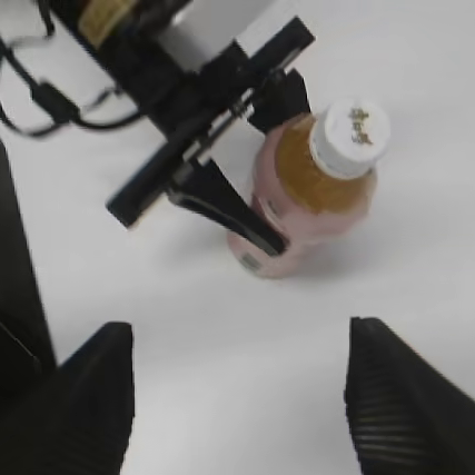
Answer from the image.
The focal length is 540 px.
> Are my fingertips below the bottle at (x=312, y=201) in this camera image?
Yes
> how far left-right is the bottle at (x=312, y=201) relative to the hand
3.5 cm right
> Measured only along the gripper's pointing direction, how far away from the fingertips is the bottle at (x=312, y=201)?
Approx. 14.7 cm
